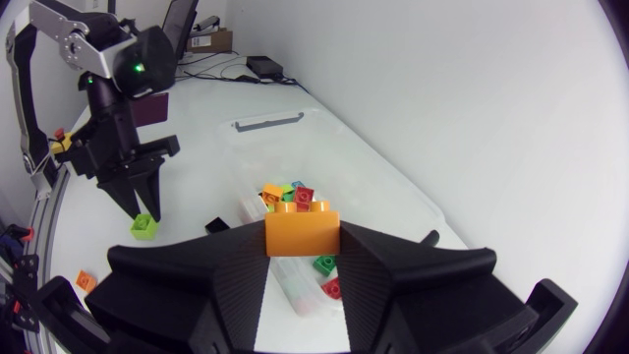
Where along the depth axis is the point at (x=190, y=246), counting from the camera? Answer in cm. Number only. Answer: 5.6
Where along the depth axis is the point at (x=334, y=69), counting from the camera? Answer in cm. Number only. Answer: 74.7
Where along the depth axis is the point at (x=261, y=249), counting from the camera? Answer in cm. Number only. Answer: 8.9
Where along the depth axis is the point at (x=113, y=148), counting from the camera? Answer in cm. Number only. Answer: 17.4
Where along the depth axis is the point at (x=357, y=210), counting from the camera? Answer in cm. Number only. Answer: 33.5
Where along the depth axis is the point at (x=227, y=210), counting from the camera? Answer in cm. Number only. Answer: 39.4
